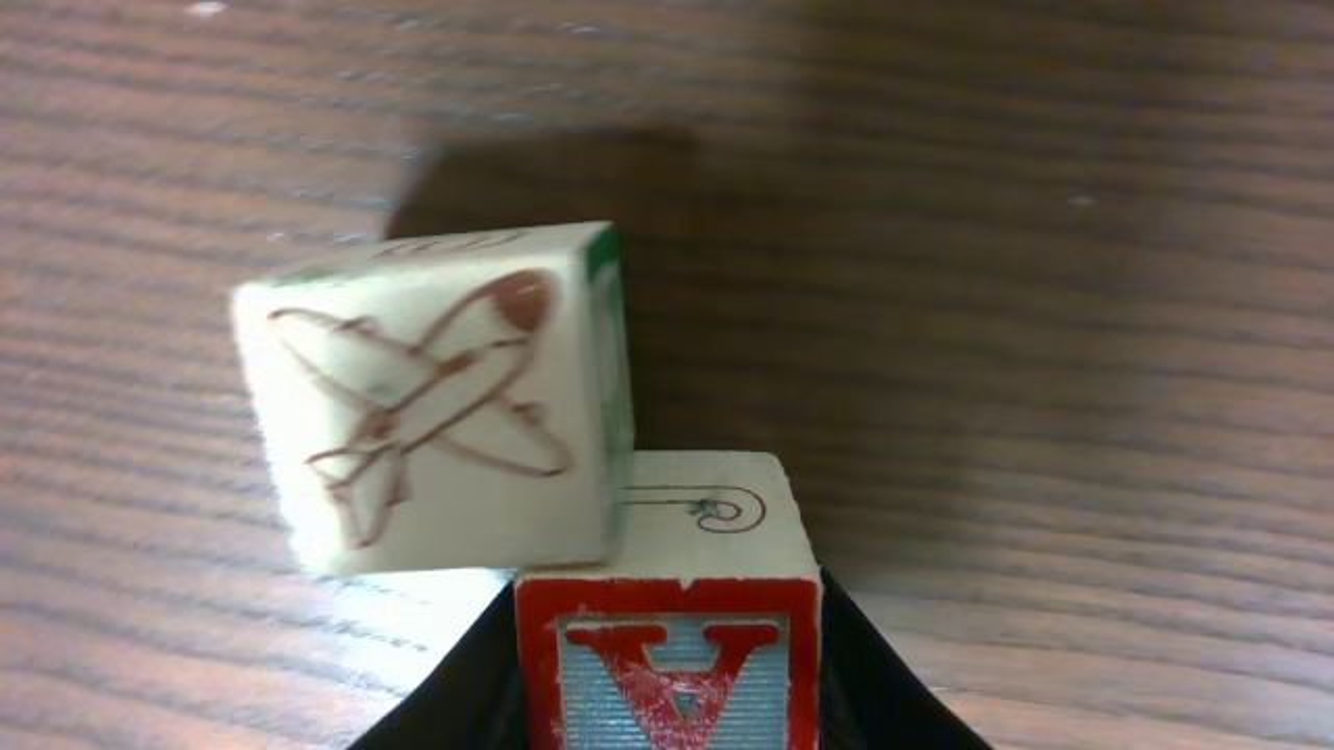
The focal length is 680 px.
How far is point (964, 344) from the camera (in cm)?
8.7
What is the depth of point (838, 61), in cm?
7.8
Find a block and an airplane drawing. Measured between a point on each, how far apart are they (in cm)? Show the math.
Block: pixel (670, 634), depth ≈ 6.7 cm
Airplane drawing: pixel (424, 386), depth ≈ 6.0 cm
Gap across the image ≈ 3.3 cm
Depth gap = 6.7 − 6.0 = 0.7 cm
Straight-line distance = √(gap across the image² + depth gap²) = √(3.3² + 0.7²) = 3.4 cm
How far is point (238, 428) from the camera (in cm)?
9.3
